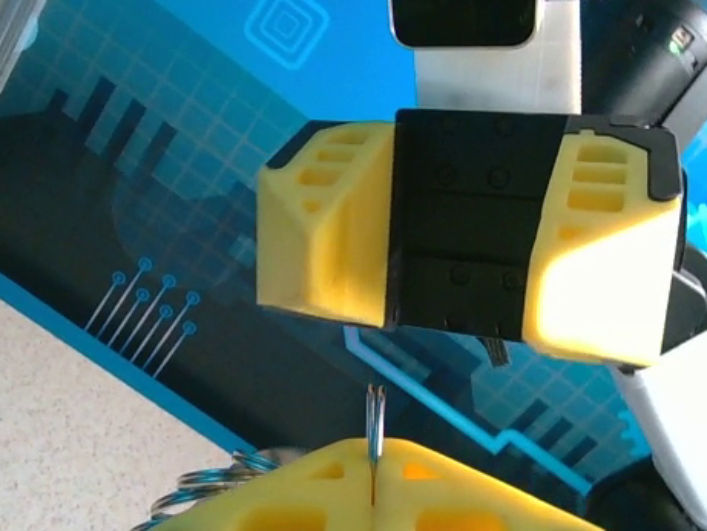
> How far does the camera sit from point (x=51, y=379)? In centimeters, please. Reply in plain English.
Seen from the camera, point (x=51, y=379) lies at a depth of 69.7 centimetres.
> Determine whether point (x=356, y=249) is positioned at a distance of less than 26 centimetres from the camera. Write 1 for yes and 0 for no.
1
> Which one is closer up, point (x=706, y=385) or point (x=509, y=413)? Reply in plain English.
In the comparison between point (x=706, y=385) and point (x=509, y=413), the closer to the camera is point (x=706, y=385).
